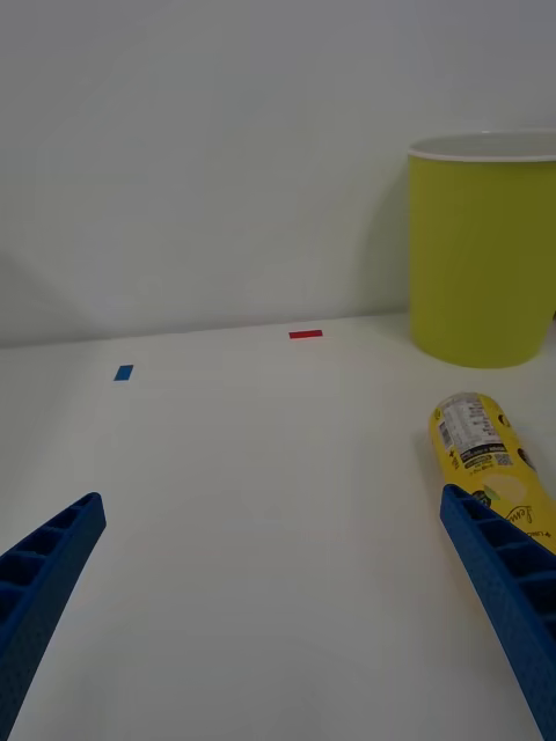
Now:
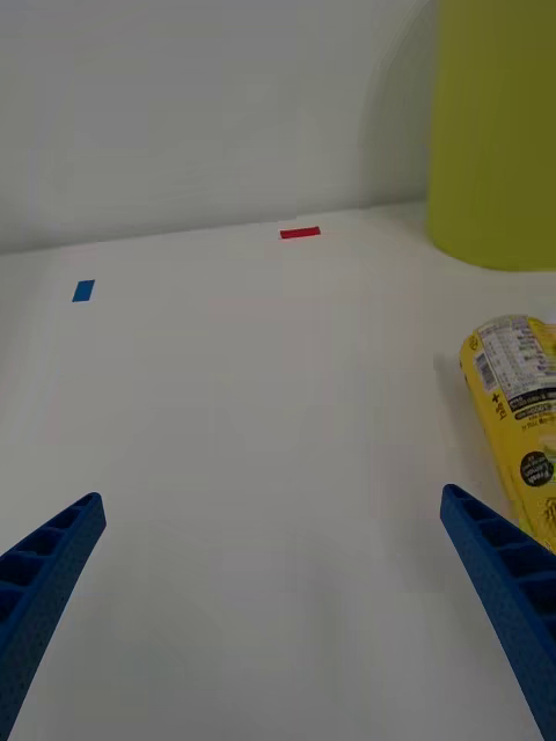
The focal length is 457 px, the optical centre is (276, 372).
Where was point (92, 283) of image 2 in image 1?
[131, 367]
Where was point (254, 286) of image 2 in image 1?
[265, 373]
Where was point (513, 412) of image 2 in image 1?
[464, 463]
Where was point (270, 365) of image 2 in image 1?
[275, 433]
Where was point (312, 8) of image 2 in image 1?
[316, 175]
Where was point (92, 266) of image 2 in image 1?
[132, 354]
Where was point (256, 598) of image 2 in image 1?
[254, 608]
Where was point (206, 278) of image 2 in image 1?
[226, 366]
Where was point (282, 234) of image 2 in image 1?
[290, 334]
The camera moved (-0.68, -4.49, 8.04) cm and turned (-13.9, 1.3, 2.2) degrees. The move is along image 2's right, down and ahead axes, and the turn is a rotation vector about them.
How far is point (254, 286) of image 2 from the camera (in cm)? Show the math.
Match in image 1: (265, 373)
Lens distortion: small
Without the rotation = (265, 373) rotated by (13.9, -1.3, -2.2) degrees = (252, 261)
Shift in y = 261 - 286 = -25 px
Pixels from centre = 261 - 372 = -111 px
Depth = (focal length * move down - pixels from centre * move ahead) / shift = (457 * (-4.49) - (-111) * 8.04) / (-25) = (-2051.93 - (-892.44)) / (-25) = -1159.49 / (-25) = 46.4 cm
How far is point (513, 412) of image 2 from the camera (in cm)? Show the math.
Match in image 1: (464, 463)
Lens distortion: small
Without the rotation = (464, 463) rotated by (13.9, -1.3, -2.2) degrees = (450, 344)
Shift in y = 344 - 412 = -68 px
Pixels from centre = 344 - 372 = -28 px
Depth = (focal length * move down - pixels from centre * move ahead) / shift = (457 * (-4.49) - (-28) * 8.04) / (-68) = (-2051.93 - (-225.12)) / (-68) = -1826.81 / (-68) = 26.9 cm
